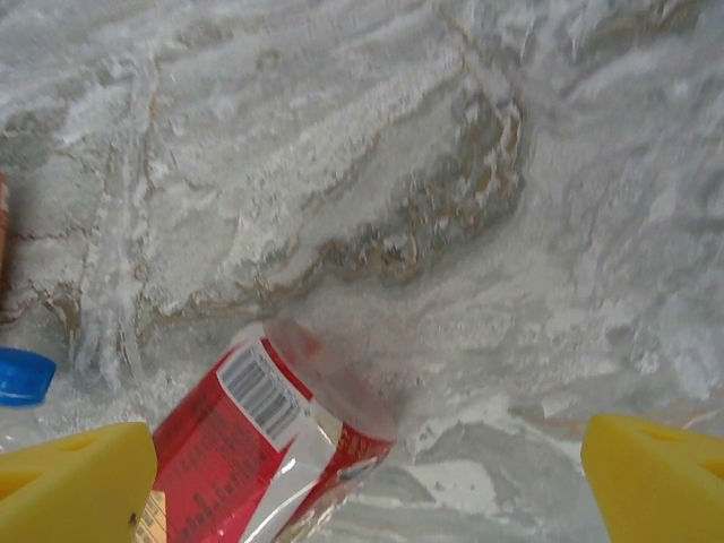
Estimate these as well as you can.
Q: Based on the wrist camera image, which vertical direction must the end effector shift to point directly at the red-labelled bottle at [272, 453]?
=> down
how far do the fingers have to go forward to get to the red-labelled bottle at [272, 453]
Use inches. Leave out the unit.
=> 1.0
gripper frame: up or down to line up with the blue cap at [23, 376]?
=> down
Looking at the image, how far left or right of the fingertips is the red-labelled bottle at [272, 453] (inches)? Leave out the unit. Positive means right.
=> -1.1
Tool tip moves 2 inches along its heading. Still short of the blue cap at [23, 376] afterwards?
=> Yep.
